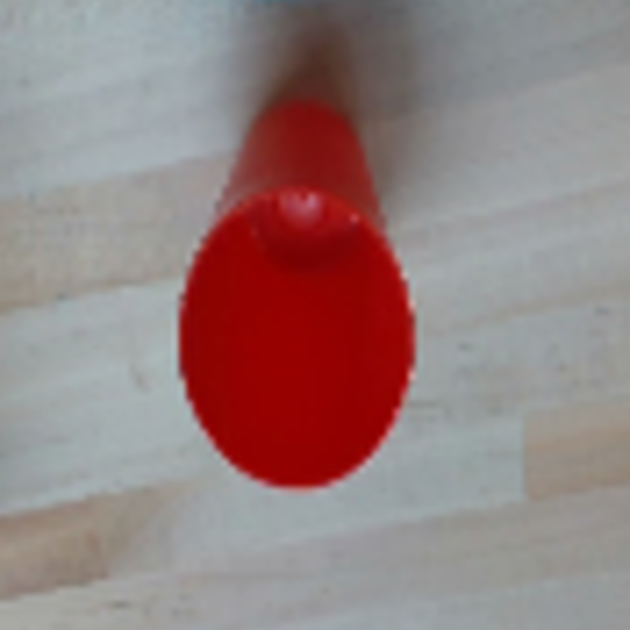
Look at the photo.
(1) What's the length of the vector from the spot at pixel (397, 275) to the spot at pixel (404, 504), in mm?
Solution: 140mm
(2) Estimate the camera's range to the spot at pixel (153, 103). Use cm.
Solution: 33.5cm
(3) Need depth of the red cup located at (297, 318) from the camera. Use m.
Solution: 0.335m
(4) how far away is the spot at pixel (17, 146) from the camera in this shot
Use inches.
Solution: 13.5in
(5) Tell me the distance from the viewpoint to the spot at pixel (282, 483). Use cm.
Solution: 27.9cm
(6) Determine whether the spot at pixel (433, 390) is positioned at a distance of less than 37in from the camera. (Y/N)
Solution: Y
